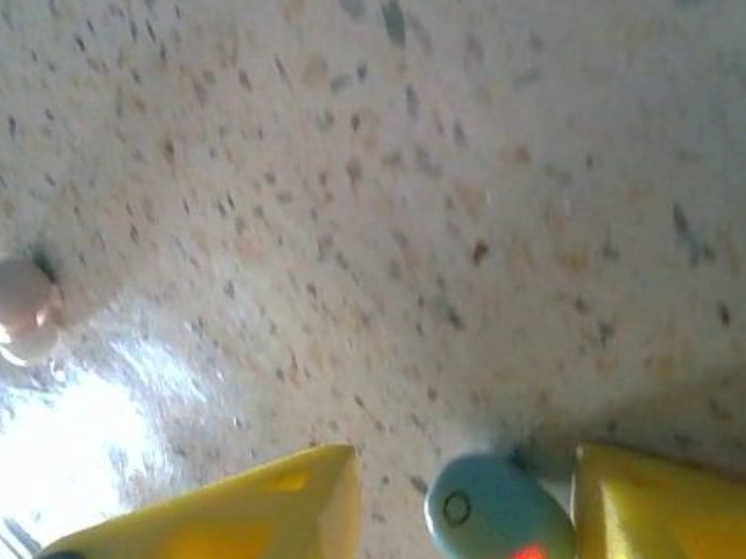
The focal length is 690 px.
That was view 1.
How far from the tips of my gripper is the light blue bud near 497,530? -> 0.8 cm
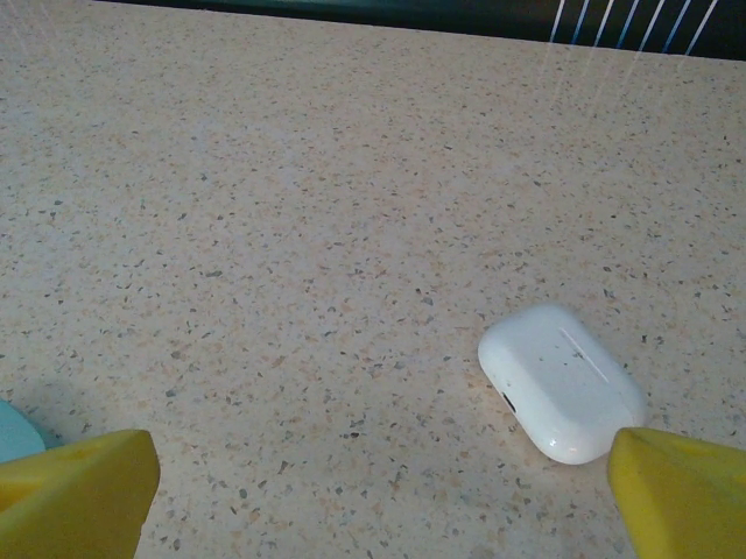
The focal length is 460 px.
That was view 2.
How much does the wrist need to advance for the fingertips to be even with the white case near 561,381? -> 6.0 cm
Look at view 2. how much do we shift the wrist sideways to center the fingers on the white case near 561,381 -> right: 6.4 cm
